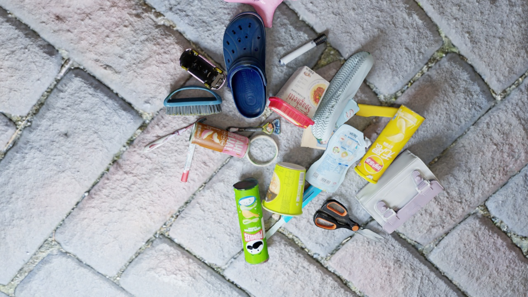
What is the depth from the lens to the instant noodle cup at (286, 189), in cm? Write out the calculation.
Opposite edges: (283, 161), (283, 215)
Real size across the view: about 14.1 cm
Size in pixels = 215 - 161 = 54 px
Focal length: about 380 px
Depth = focal length * real size / size in pixels = 380 * 14.1 / 54 = 99.2 cm
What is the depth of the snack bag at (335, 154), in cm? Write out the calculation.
Opposite edges: (358, 130), (317, 187)
Real size across the view: about 18.8 cm
Size in pixels = sqrt((358 - 317)^2 + (187 - 130)^2) = 70 px
Depth = focal length * real size / size in pixels = 380 * 18.8 / 70 = 102.1 cm
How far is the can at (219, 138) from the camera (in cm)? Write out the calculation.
Opposite edges: (192, 132), (247, 148)
Real size across the view: about 14.7 cm
Size in pixels = sqrt((247 - 192)^2 + (148 - 132)^2) = 57 px
Depth = focal length * real size / size in pixels = 380 * 14.7 / 57 = 98.0 cm
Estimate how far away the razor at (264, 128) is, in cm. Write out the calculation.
Opposite edges: (226, 128), (280, 128)
Real size across the view: about 14.2 cm
Size in pixels = 280 - 226 = 54 px
Depth = focal length * real size / size in pixels = 380 * 14.2 / 54 = 99.9 cm
